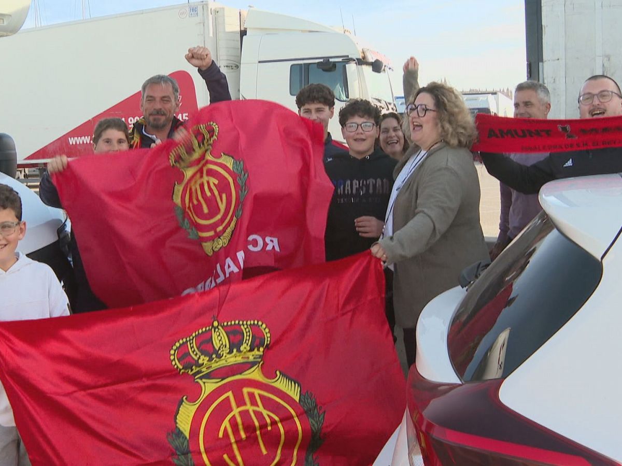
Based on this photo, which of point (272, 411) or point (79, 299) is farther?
point (79, 299)

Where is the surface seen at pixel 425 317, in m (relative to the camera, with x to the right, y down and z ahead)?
(0.38, 0.28, 2.21)

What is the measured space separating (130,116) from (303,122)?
39.4ft

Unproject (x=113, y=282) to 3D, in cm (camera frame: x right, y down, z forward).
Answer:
(-109, 28, 362)

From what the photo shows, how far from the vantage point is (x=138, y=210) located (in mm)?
3575

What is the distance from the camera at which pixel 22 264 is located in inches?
111

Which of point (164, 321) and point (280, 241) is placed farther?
point (280, 241)

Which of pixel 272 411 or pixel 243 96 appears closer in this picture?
pixel 272 411

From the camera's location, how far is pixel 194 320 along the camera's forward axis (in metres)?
2.81

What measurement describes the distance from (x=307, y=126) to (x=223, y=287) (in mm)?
1198

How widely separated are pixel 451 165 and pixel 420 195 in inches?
8.4

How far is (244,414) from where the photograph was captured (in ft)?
8.91

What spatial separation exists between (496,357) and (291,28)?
13.6 meters

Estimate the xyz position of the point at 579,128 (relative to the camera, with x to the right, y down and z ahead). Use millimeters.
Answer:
(1400, -546, 3557)

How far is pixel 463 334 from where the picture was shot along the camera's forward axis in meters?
1.90

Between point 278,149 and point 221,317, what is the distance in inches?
42.9

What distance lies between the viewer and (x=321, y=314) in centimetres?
305

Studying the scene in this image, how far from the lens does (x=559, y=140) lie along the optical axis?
3607mm

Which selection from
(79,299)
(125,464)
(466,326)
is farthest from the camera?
(79,299)

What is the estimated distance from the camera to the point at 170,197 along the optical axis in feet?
11.8

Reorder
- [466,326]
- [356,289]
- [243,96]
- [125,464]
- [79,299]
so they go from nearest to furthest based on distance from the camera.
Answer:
1. [466,326]
2. [125,464]
3. [356,289]
4. [79,299]
5. [243,96]

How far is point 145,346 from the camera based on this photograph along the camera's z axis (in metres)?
2.74

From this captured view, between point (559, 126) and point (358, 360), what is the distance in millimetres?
1674
